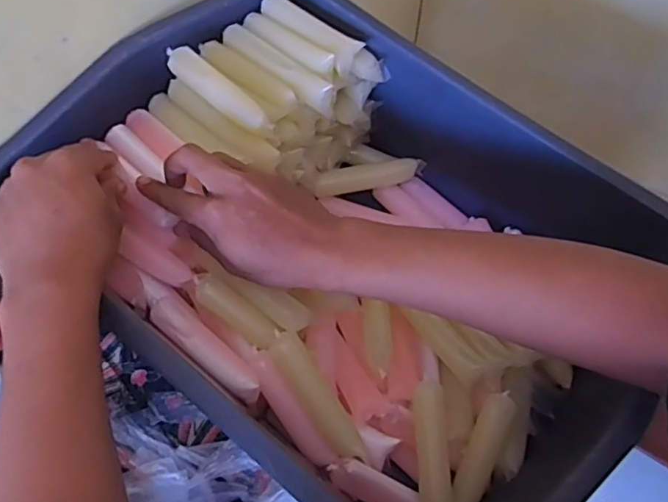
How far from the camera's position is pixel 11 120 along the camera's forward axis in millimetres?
479

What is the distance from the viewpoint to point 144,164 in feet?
1.670

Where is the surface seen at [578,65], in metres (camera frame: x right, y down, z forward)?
(0.417, -0.314, 0.993)

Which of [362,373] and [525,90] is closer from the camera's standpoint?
[362,373]

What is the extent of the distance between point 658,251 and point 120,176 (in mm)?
450

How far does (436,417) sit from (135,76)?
0.385 metres

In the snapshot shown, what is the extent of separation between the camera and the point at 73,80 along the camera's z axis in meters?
0.505

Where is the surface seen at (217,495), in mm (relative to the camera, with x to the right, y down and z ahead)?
(-95, 202, 476)

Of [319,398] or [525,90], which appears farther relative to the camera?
[525,90]

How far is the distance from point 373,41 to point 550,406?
1.195 feet

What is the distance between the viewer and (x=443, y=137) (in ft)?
1.841

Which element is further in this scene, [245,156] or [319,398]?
[245,156]

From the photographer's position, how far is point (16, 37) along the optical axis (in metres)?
0.453

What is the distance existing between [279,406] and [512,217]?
281 mm

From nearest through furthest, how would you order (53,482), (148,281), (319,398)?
(53,482)
(319,398)
(148,281)

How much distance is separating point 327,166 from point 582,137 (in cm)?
69.0

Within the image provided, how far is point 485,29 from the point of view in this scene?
40.73 inches

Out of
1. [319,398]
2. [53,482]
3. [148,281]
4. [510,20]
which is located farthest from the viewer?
[510,20]

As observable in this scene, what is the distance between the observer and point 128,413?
511mm

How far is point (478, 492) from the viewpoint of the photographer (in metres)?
0.448

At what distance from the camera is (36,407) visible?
13.13 inches

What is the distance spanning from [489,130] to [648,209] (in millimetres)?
149

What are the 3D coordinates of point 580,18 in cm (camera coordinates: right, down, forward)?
(39.2, -36.8, 93.3)
